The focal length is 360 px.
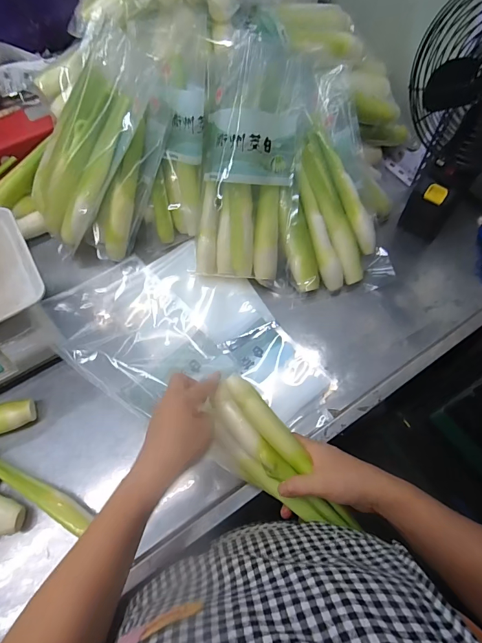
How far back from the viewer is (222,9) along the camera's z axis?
1.860 ft

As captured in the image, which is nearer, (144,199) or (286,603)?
(286,603)

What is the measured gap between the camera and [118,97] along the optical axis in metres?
0.577

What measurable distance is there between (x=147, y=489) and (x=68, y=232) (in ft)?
1.617

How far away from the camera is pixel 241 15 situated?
1.978 feet

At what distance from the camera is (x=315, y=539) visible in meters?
0.317

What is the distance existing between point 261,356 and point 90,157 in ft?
1.381

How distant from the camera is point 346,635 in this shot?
19.3 cm

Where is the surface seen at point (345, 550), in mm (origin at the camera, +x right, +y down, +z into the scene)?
(88, 192, 295)

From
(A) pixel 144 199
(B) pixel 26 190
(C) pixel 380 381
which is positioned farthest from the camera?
(B) pixel 26 190

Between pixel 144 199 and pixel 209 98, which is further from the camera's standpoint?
pixel 144 199

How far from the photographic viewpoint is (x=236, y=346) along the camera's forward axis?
58.5 centimetres

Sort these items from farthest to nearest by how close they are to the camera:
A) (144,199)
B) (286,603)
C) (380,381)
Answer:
(144,199) → (380,381) → (286,603)

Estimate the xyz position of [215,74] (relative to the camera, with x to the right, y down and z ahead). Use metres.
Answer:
(-0.037, -0.360, 0.557)

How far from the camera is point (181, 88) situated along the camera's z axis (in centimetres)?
55.1

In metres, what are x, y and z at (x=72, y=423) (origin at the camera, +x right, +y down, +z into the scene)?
(-0.260, 0.159, 0.564)

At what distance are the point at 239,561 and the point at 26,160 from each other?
0.762 meters

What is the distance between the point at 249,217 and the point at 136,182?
0.667 ft

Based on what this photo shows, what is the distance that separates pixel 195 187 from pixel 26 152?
35.2 cm

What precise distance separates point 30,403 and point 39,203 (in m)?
0.365

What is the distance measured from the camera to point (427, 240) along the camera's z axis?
681 millimetres

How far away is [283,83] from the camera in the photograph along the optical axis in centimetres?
56.4
